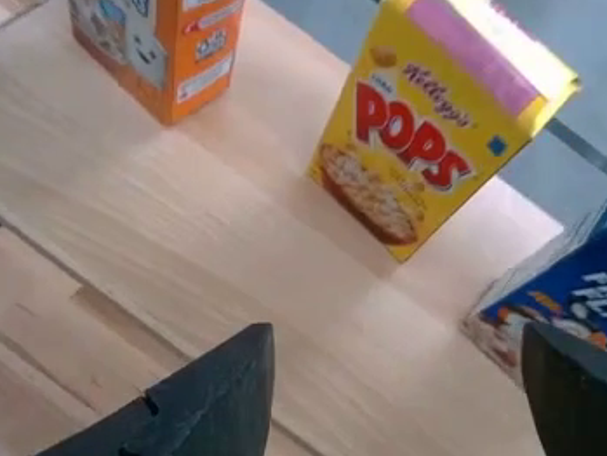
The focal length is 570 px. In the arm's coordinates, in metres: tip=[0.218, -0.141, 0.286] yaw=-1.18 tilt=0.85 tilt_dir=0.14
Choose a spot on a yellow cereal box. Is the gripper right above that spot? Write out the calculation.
Yellow cereal box: pixel (458, 87)
Going straight down, the gripper lands at: (277, 443)
Error right in the image ≈ 0.042 m
Error up in the image ≈ 0.112 m
Image right, in the arm's axes = (cos(yaw), sin(yaw)) = (cos(-1.18), sin(-1.18)) = (0.381, -0.925)
Image up, in the arm's axes = (-sin(yaw), cos(yaw)) = (0.925, 0.381)
Move = error right · image right + error up · image up = 0.042 · (0.381, -0.925) + 0.112 · (0.925, 0.381) = (0.120, 0.004) m
New position = tip + move = (0.218, -0.141) + (0.120, 0.004) = (0.338, -0.137) m
Length of the move = √(0.120² + 0.004²) = 0.120 m
Lined up (within 0.02 m)? 0.120 ≥ 0.02, so no
